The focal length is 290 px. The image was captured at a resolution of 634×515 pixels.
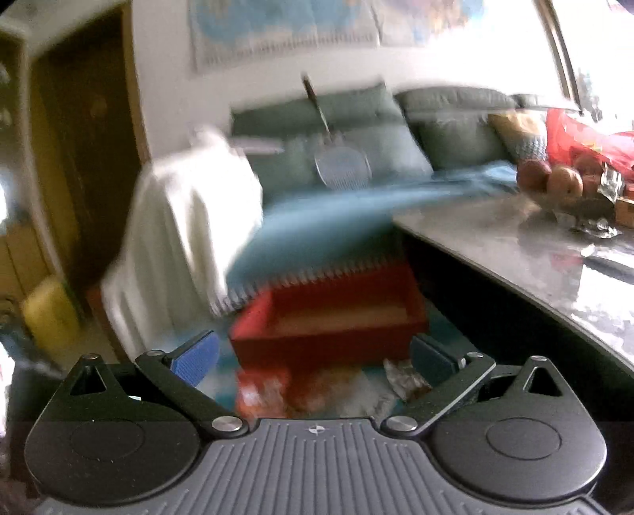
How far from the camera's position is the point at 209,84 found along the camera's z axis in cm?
126.2

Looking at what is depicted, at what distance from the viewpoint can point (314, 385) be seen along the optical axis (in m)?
0.369

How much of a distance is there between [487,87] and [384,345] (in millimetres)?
1804

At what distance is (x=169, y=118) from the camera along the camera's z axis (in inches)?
51.03

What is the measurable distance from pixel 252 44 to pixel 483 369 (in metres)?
1.696

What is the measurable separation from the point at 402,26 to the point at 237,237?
61.98 inches

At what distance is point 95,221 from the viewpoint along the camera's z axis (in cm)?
139.5

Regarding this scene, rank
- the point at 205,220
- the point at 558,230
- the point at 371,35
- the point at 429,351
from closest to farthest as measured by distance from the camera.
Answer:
1. the point at 429,351
2. the point at 558,230
3. the point at 205,220
4. the point at 371,35

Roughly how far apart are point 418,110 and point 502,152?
464 millimetres

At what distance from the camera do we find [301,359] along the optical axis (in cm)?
41.6

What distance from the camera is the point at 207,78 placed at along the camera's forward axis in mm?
1249

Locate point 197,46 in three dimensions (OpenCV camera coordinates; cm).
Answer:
(-65.6, -118.6, 117.2)

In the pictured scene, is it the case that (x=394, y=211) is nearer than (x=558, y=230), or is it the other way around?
(x=558, y=230)

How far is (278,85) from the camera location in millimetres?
1308

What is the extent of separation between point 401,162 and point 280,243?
778mm

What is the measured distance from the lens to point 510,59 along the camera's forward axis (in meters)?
1.294

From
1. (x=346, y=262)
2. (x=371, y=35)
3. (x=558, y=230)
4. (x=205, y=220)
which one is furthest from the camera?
(x=371, y=35)

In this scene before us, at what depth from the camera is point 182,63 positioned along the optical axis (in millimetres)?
1197

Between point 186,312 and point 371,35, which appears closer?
point 186,312

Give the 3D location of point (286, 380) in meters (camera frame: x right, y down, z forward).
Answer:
(-0.042, 0.148, 0.361)

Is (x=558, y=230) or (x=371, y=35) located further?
(x=371, y=35)

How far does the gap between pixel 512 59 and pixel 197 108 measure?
201.7cm

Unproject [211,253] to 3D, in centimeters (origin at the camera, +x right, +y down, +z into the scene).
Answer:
(-20.0, -2.3, 52.9)
